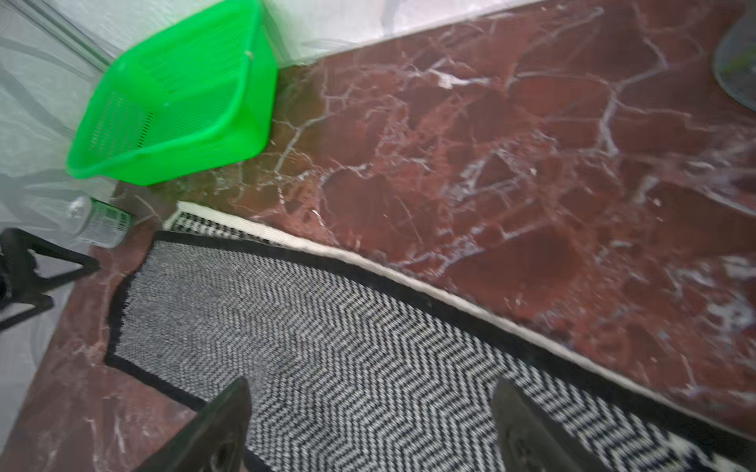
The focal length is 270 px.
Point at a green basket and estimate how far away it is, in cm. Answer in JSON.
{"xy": [179, 110], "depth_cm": 55.4}
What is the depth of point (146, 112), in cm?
55.7
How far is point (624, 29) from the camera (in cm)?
30.0
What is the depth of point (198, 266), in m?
0.396
